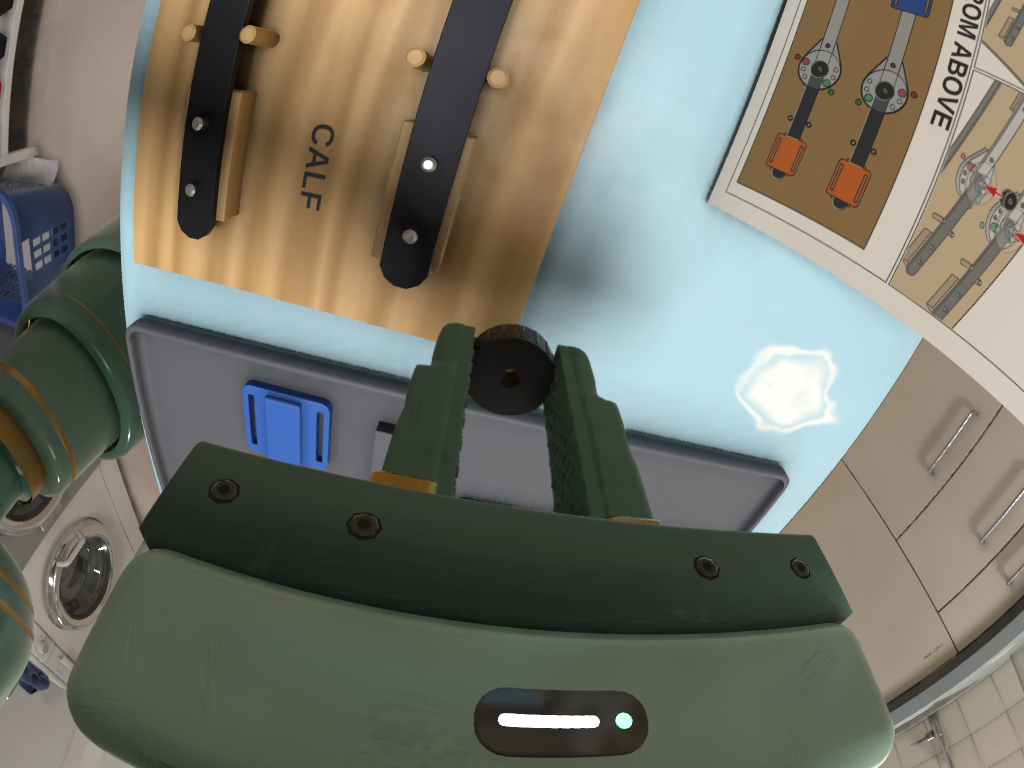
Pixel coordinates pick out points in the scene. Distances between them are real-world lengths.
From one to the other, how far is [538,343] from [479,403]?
28mm

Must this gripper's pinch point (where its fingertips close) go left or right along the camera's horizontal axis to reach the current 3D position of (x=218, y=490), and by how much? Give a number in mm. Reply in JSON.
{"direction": "left", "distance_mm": 40}

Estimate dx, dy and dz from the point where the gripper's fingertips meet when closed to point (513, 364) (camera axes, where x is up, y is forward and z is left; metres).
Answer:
(-0.001, -0.011, -0.001)

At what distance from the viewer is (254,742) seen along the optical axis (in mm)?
30

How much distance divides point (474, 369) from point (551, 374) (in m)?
0.02

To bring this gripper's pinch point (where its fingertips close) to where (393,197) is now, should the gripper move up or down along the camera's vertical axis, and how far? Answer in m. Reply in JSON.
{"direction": "up", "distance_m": 0.068}

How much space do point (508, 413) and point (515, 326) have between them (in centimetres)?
2.8

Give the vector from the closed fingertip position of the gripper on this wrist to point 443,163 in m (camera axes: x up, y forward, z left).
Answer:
(0.077, 0.012, 0.026)

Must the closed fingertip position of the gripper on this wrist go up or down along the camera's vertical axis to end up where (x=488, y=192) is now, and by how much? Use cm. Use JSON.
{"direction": "up", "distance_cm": 7.4}

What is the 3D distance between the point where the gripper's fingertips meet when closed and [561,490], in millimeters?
55

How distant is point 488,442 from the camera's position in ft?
0.91

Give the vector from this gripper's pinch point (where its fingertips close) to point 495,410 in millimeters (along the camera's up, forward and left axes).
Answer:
(-16, -2, 5)

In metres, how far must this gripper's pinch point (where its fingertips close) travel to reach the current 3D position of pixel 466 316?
0.07

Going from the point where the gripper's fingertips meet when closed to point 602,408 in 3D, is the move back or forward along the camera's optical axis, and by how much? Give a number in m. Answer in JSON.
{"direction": "back", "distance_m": 0.033}

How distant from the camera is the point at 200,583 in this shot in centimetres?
4.2

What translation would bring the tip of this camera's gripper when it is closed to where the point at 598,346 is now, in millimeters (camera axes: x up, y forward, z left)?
(13, 96, -47)

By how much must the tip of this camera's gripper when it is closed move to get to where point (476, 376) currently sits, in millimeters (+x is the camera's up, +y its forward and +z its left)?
(-5, -9, 10)

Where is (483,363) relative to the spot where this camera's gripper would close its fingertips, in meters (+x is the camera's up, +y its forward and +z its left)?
(-0.001, -0.011, 0.008)

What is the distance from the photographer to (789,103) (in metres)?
0.15

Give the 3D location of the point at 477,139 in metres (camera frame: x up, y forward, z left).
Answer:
(0.098, 0.170, 0.014)
